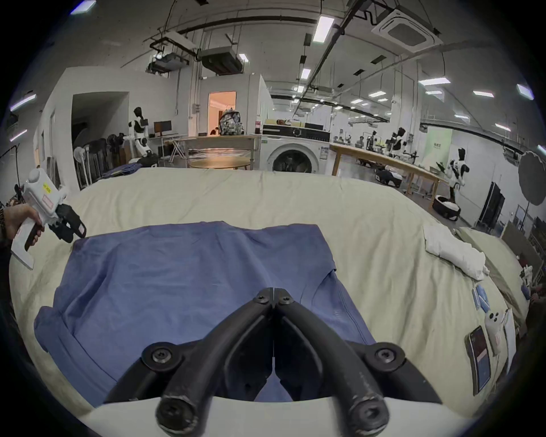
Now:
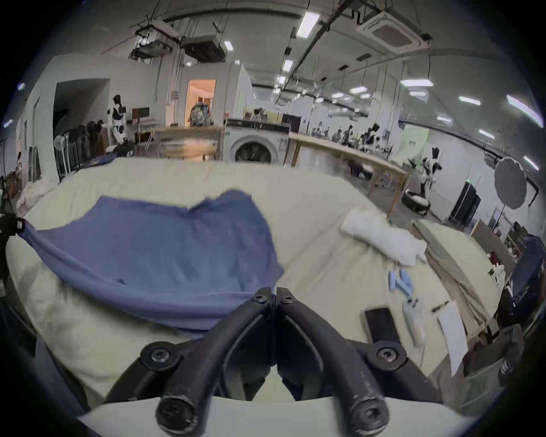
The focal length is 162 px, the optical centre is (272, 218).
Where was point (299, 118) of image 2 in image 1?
[321, 126]
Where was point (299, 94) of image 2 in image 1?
[318, 102]
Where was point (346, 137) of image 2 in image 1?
[370, 143]
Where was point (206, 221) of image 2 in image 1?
[294, 253]
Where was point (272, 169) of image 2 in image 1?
[327, 180]
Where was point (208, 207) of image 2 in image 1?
[291, 232]
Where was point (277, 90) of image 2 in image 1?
[296, 100]
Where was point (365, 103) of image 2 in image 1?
[383, 108]
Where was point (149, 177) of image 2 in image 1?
[185, 189]
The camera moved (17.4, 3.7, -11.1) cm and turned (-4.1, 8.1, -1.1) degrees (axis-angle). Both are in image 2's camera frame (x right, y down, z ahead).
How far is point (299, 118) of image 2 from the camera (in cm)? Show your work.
Match in image 1: (321, 126)
Lens distortion: too large to triangulate
Depth by eye: about 674.9 cm
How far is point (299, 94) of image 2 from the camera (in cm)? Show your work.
Match in image 1: (318, 102)
Lens distortion: too large to triangulate
Depth by eye: about 613.7 cm
